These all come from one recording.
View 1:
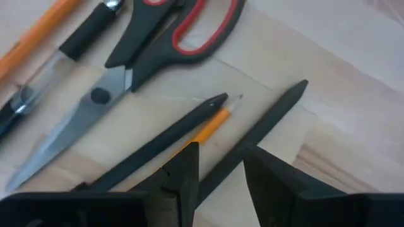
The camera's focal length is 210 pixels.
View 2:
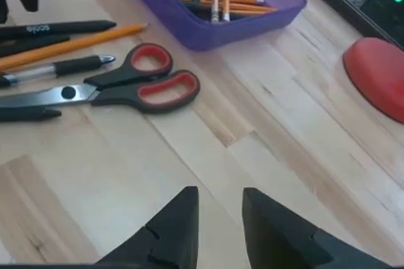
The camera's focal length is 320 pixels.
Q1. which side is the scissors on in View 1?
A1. left

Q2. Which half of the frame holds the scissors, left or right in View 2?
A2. left

